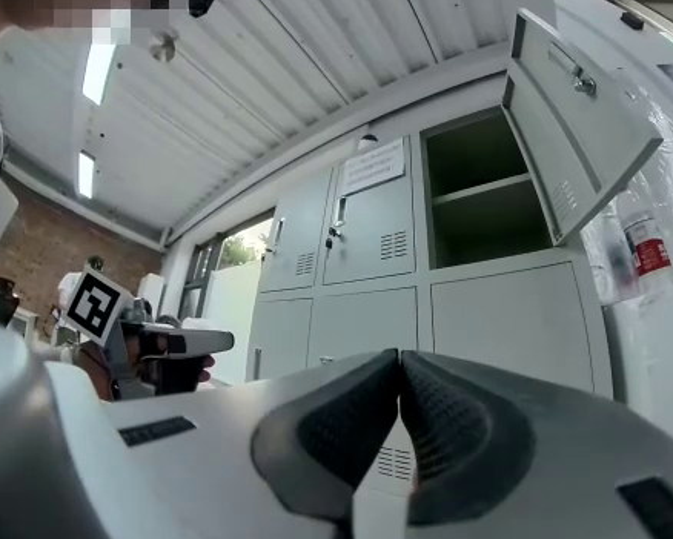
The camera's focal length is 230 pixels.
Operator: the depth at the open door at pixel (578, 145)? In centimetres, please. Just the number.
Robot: 18.1
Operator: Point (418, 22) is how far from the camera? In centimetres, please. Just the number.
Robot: 86.1
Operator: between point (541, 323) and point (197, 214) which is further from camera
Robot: point (197, 214)
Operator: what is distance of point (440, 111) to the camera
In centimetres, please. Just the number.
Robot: 110.7
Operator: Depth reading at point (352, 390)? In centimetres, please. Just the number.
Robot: 8.1
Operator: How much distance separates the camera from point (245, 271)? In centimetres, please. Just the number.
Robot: 261.4
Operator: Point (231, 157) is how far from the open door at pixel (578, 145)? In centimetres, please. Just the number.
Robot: 275.6
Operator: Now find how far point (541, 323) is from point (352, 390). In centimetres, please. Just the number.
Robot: 37.4
